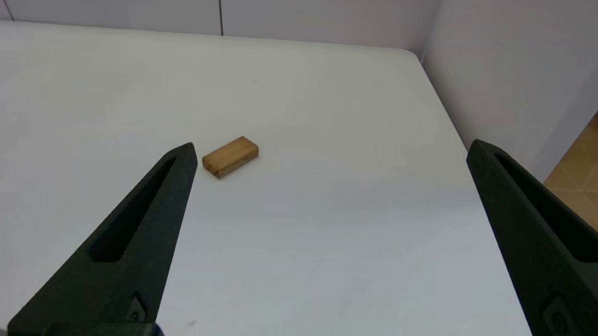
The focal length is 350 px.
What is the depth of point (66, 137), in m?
0.42
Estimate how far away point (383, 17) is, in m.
0.65
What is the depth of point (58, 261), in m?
0.29
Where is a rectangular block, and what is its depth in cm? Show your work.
Pixel: (228, 157)
Edges: (207, 170), (255, 144)
Size in pixels = √((255 - 207)² + (170 - 144)²) = 55 px
Actual size ≈ 6.3 cm
Depth = focal length × actual size / size in pixels = 350 × 6.3 / 55 = 40.1 cm
